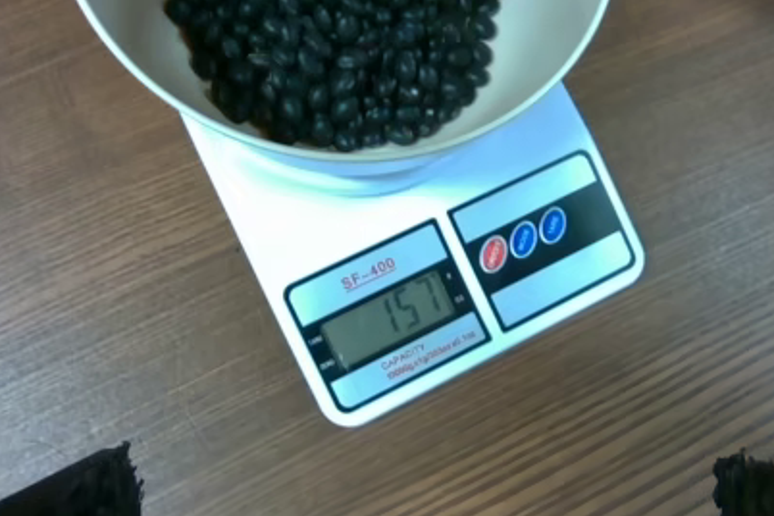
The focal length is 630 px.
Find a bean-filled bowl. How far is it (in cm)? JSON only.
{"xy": [349, 41], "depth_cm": 23.3}
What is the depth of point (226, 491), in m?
0.25
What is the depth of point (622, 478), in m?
0.28
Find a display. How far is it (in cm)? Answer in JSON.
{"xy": [399, 314], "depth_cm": 25.4}
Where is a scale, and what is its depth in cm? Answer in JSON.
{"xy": [416, 276], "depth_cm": 25.7}
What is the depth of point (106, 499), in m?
0.09
